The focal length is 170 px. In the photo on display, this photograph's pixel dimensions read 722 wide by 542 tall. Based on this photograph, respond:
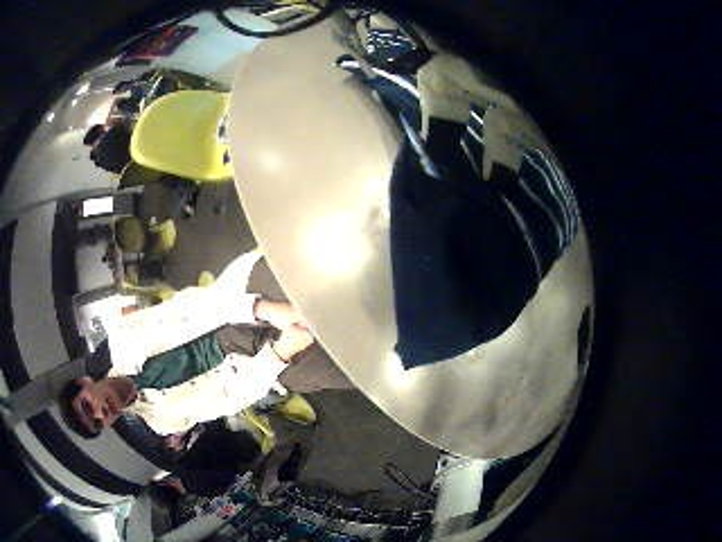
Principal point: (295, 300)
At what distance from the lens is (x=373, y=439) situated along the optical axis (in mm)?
1031

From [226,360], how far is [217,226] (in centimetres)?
128.9

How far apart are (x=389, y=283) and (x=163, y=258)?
3216mm

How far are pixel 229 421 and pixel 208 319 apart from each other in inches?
40.17

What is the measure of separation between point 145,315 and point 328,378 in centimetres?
58.9

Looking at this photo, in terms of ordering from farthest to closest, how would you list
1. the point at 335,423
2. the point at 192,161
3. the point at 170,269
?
1. the point at 170,269
2. the point at 335,423
3. the point at 192,161

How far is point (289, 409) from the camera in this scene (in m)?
1.283

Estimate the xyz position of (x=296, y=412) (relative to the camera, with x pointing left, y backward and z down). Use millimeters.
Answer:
(-24, -1280, 954)

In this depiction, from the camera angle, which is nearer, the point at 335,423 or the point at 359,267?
the point at 359,267

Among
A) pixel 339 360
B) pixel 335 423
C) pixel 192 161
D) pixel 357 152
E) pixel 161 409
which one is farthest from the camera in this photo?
pixel 335 423

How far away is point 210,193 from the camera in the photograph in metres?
1.307

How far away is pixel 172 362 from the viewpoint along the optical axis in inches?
17.98

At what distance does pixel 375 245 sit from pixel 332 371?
370 mm

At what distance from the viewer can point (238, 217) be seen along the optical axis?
120.6cm

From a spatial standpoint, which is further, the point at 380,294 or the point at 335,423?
the point at 335,423

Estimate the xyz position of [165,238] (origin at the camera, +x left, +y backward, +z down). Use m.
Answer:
(1.726, -1.852, -0.841)

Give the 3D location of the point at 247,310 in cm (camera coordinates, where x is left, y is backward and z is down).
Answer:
(12.1, -42.6, 2.6)

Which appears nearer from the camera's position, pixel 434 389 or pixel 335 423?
pixel 434 389

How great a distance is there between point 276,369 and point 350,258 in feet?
1.348

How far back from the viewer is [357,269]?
12.8 centimetres

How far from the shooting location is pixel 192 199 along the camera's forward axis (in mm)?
1419

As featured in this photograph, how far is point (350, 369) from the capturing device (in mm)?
152

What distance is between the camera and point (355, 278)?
131 mm
